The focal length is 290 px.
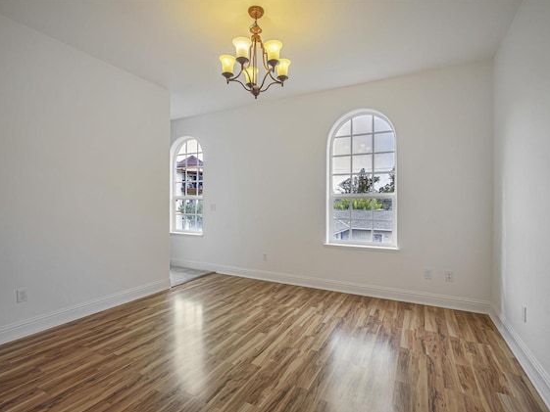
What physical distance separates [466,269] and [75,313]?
4.26 metres

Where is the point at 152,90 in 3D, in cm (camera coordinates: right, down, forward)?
(-163, -154, 383)

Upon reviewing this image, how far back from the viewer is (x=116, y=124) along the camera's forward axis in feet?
11.2

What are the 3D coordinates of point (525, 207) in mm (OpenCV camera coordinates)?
(1915, 15, 2162)

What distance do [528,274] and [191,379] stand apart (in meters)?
2.54

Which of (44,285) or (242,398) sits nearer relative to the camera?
(242,398)

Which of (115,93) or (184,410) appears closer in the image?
(184,410)

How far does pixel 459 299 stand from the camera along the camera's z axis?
3239 mm

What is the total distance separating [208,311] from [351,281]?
1899 millimetres

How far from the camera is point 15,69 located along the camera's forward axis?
8.43 feet

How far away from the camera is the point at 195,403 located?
1730mm

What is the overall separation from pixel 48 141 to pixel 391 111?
3.81 metres

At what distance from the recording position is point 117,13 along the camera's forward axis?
243 cm

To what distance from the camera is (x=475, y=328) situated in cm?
276

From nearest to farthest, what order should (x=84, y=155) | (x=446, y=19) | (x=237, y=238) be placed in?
(x=446, y=19) → (x=84, y=155) → (x=237, y=238)

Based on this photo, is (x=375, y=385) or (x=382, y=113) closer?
(x=375, y=385)

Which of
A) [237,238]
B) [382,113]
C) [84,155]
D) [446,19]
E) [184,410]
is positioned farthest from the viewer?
[237,238]

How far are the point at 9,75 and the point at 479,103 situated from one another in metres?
4.64

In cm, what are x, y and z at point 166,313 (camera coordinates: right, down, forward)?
(-119, 118, 316)

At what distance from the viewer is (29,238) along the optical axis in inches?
105

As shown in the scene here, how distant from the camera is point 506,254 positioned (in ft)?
8.63

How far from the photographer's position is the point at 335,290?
396 cm

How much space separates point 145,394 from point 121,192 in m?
2.39
